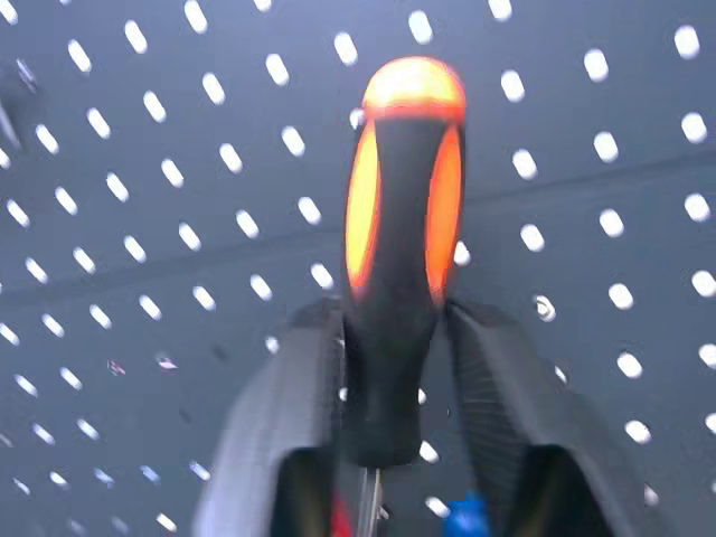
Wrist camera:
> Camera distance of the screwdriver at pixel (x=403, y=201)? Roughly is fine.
That's 8 centimeters.
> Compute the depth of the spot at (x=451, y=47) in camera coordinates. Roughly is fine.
It's about 15 centimeters away.
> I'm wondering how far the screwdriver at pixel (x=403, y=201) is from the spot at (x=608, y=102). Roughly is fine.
I get 11 centimeters.
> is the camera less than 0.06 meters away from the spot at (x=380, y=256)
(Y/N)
N.
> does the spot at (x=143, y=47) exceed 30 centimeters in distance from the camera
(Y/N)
N.
